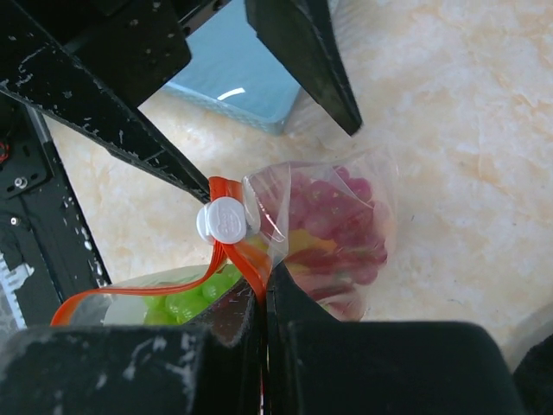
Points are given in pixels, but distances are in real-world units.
Please give distance of the spot at pixel (271, 126) from the spot at pixel (506, 245). Approximately 0.290 meters
Please give distance of the spot at pixel (502, 340) from the spot at pixel (92, 221). Approximately 0.500 meters
Please give distance of the spot at pixel (35, 162) from the spot at pixel (289, 302). Approximately 0.464 meters
How much farther off is the spot at pixel (271, 126) than the spot at pixel (289, 302)? Approximately 0.262 meters
Give me the range from the camera to the spot at pixel (92, 221). Approximately 0.423 meters
Compared to the spot at pixel (246, 305), how much farther from the lens is the spot at pixel (506, 245)? Approximately 0.286 meters
How far back from the spot at pixel (502, 340) is the spot at pixel (35, 162) along the optical axis? Approximately 0.057 meters
